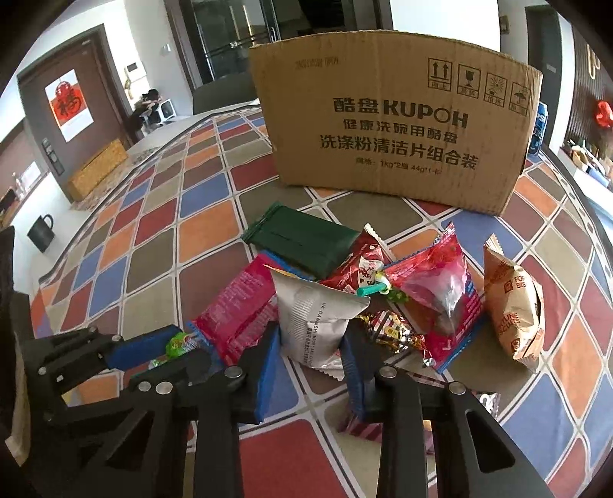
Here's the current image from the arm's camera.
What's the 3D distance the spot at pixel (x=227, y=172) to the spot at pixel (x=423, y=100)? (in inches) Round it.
approximately 10 inches
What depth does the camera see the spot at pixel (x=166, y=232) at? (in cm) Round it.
approximately 24 centimeters
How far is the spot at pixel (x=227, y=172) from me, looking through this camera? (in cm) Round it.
approximately 29 centimeters
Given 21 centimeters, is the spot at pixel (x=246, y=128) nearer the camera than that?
no
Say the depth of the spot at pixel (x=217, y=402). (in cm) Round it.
approximately 6 centimeters
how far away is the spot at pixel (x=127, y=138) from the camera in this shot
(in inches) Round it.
approximately 60 inches
